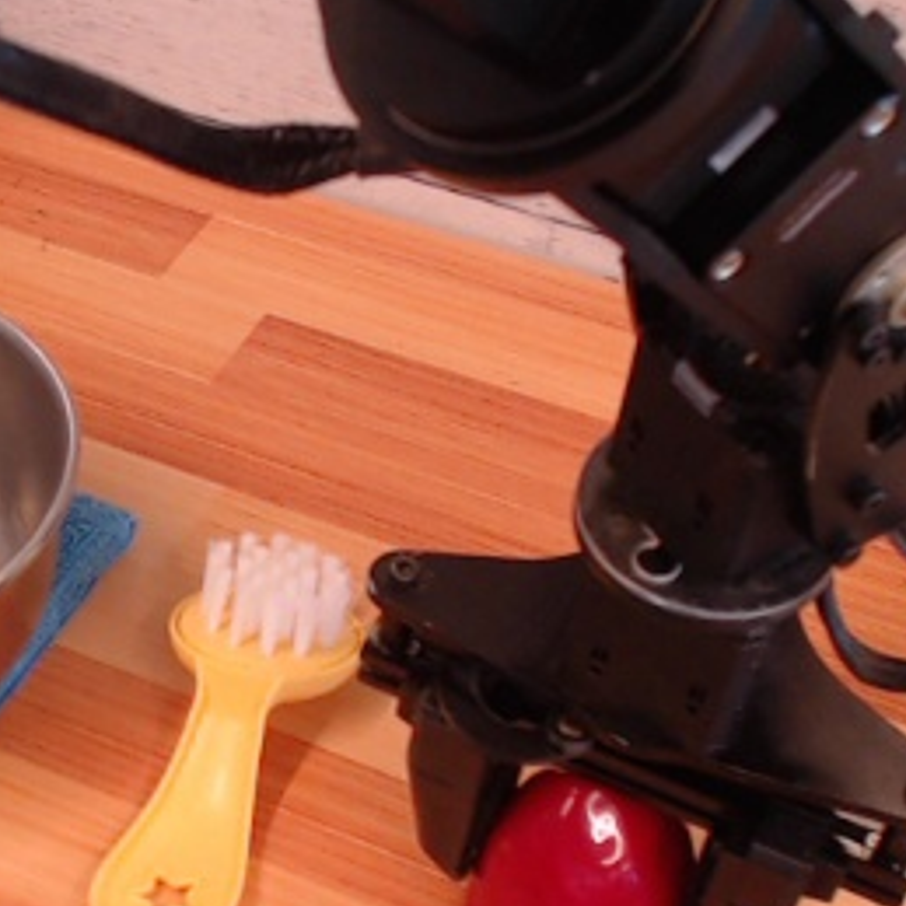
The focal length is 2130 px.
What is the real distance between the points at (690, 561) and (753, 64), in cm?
10.2
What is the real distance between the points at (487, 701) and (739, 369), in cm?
10.0
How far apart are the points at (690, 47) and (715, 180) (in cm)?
4.1
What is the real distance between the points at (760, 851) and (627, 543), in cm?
7.0
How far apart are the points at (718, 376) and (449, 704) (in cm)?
9.7
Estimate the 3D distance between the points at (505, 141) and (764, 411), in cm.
9.2
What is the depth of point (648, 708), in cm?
34.1
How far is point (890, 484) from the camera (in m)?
0.289
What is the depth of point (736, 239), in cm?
23.5
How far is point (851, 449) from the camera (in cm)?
27.5
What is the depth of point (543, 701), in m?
0.371
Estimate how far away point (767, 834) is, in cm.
35.2
